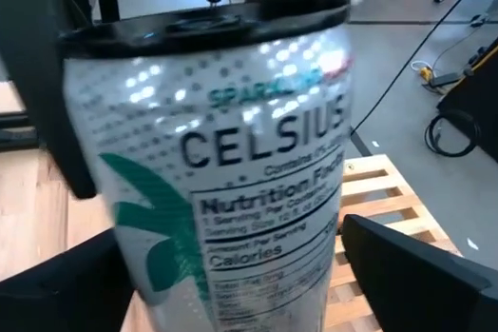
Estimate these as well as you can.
Determine how far the end effector tips are from the can.
Answer:
6.0 cm.
